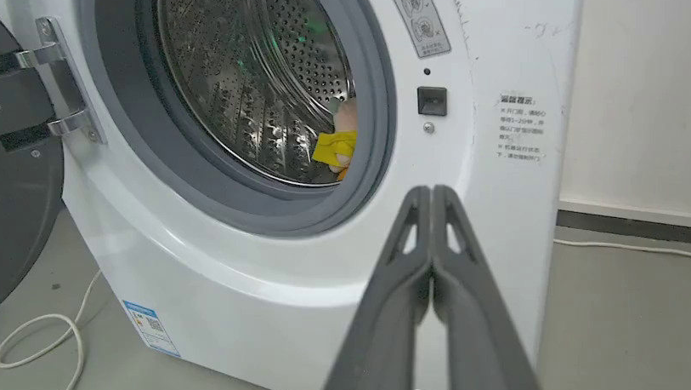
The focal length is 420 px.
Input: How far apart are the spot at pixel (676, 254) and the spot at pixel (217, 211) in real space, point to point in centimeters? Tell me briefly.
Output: It comes to 72.8 cm.
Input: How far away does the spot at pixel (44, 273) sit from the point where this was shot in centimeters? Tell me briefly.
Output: I'd say 103.4 cm.
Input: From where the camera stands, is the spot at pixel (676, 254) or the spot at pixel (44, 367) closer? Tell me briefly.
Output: The nearer one is the spot at pixel (676, 254).
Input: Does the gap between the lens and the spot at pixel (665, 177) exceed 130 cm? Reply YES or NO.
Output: NO
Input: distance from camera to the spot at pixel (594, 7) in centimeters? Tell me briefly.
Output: That's 55.5 cm.
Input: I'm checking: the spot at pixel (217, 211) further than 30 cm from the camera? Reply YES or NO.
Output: YES
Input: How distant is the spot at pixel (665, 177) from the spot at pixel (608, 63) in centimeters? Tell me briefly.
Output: Estimated: 21.1 cm.
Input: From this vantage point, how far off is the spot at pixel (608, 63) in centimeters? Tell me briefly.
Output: It's 57.3 cm away.
